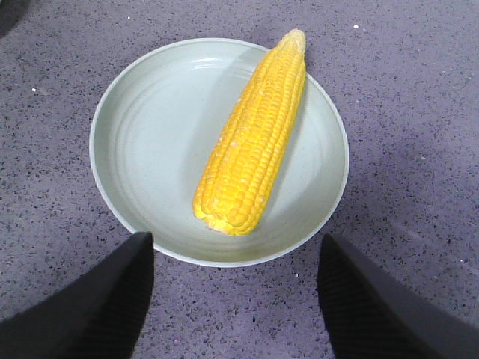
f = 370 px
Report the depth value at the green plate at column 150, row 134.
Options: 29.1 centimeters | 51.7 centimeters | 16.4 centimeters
29.1 centimeters
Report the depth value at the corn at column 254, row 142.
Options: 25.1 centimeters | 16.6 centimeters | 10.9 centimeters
25.1 centimeters
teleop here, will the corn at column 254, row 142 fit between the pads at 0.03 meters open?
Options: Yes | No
No
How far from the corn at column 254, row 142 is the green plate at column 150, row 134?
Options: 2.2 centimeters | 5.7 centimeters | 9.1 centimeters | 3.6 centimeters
9.1 centimeters
